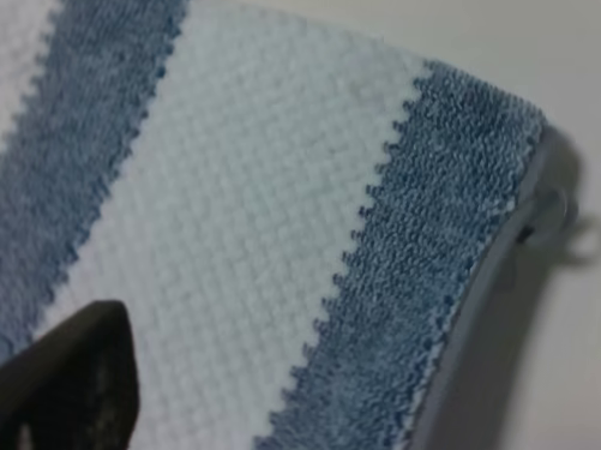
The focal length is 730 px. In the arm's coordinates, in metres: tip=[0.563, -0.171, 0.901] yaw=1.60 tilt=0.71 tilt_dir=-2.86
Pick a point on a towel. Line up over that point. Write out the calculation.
Towel: pixel (289, 189)
Spot straight below the gripper: (458, 364)
Error right in the picture ≈ -0.057 m
Error up in the picture ≈ 0.060 m
Picture right, in the arm's axes = (cos(yaw), sin(yaw)) = (cos(1.60), sin(1.60)) = (-0.029, 1.000)
Picture up, in the arm's axes = (-sin(yaw), cos(yaw)) = (-1.000, -0.029)
Move = error right × picture right + error up × picture up = -0.057 × (-0.029, 1.000) + 0.060 × (-1.000, -0.029) = (-0.058, -0.059) m
New position = tip + move = (0.563, -0.171) + (-0.058, -0.059) = (0.505, -0.230) m
Length of the move = √((-0.058)² + (-0.059)²) = 0.083 m
Lined up before moving (within 0.02 m)? 0.083 ≥ 0.02, so no
